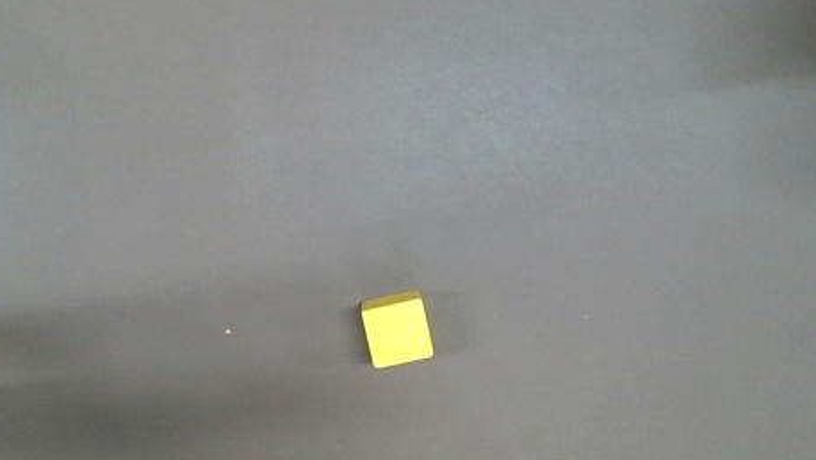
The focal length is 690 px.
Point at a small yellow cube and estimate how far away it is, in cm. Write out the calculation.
Location: (396, 330)
Opposite edges: (388, 294), (405, 364)
Size in the image = √((405 − 388)² + (364 − 294)²) = 72 px
True size ≈ 5.8 cm
Depth = focal length × true size / size in the image = 690 × 5.8 / 72 = 55.6 cm
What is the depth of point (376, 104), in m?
0.574
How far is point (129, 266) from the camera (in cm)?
60.2
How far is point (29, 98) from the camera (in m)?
0.584
